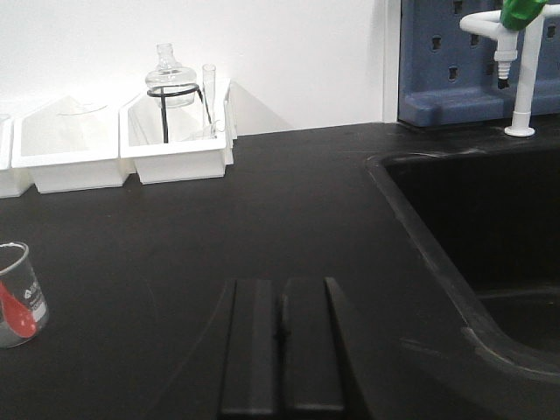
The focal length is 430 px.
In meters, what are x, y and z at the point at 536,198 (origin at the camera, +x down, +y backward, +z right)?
(0.004, -0.673, 0.398)

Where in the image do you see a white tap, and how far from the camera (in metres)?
(524,71), 0.648 metres

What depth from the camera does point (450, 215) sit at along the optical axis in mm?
683

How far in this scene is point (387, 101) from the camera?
0.823 metres

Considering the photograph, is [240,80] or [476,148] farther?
[240,80]

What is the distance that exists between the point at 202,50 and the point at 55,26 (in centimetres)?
25.0

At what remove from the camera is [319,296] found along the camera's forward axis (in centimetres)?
10.6

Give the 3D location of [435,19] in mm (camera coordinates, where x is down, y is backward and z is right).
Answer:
(-302, -746, 268)

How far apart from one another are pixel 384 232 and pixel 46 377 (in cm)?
33.5

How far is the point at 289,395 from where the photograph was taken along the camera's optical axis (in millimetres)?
75

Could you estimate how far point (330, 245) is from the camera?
1.488 ft

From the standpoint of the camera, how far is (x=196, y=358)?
0.084 meters

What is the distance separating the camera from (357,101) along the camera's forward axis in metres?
0.830

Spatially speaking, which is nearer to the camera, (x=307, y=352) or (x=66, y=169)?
(x=307, y=352)

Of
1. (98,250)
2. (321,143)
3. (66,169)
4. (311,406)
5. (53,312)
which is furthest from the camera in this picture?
(321,143)

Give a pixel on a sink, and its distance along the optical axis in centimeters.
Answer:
(490,227), 69.4 centimeters

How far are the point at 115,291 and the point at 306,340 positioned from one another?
1.190ft

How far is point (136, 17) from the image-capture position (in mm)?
747

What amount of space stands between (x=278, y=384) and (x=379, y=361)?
19 millimetres
